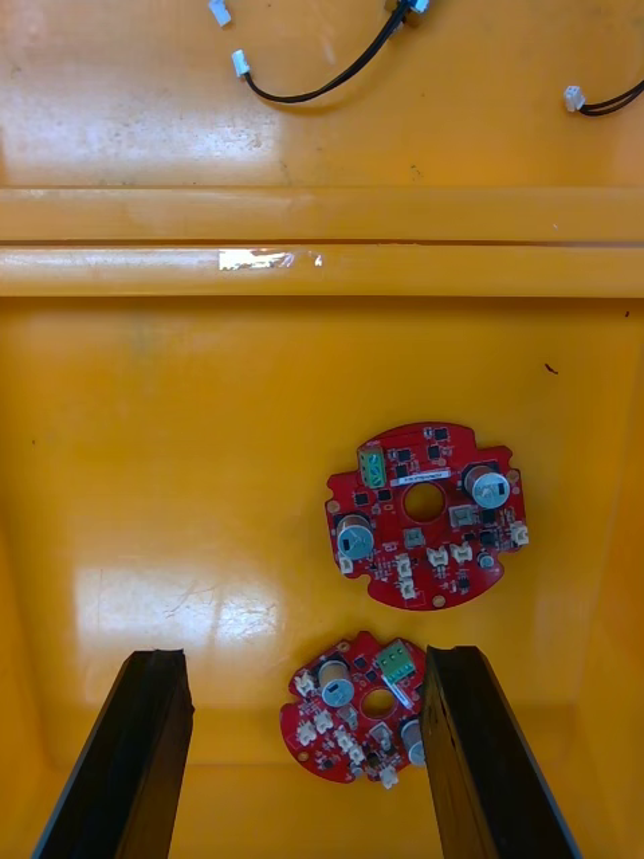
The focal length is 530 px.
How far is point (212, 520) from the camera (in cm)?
25.7
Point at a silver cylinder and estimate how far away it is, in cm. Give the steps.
Pixel: (334, 681)
Edge pixels: (329, 662), (341, 704)
Size in the image = sqrt((341 - 329)**2 + (704 - 662)**2) = 44 px
Real size ~ 2.1 cm
Depth = focal length * real size / size in the image = 530 * 2.1 / 44 = 25.3 cm
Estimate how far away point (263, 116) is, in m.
0.203
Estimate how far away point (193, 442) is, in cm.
24.5
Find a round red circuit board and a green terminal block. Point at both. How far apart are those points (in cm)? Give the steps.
Round red circuit board: at (369, 520), depth ~ 24.6 cm
Green terminal block: at (372, 463), depth ~ 23.8 cm
Gap in the image plane ~ 2.7 cm
Depth gap = 24.6 - 23.8 = 0.8 cm
Distance = sqrt(gap in the image plane**2 + depth gap**2) = sqrt(2.7**2 + 0.8**2) = 2.8 cm
